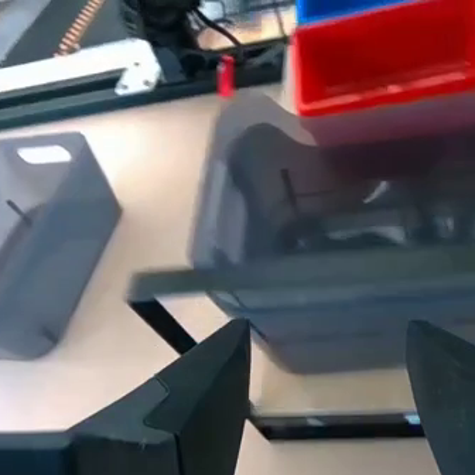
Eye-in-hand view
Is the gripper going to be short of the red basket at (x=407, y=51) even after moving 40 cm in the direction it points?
no
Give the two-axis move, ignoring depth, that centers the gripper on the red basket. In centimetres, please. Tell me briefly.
Correction is 8.6 cm right and 8.8 cm up.
